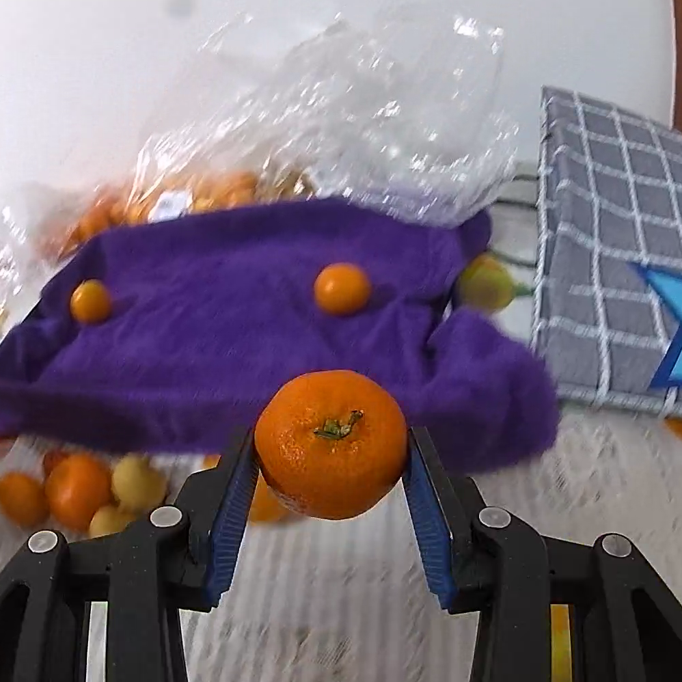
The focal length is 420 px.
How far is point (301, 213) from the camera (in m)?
0.335
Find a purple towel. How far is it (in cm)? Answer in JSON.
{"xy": [217, 319], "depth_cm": 28.5}
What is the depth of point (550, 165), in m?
0.299
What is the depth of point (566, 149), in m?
0.271
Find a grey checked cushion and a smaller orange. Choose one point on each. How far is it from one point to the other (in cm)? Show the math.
Grey checked cushion: pixel (627, 190), depth ≈ 25.9 cm
Smaller orange: pixel (342, 285), depth ≈ 25.2 cm
Gap across the image ≈ 24.3 cm
Depth gap = 25.9 − 25.2 = 0.7 cm
Distance = √(gap across the image² + depth gap²) = √(24.3² + 0.7²) = 24.3 cm
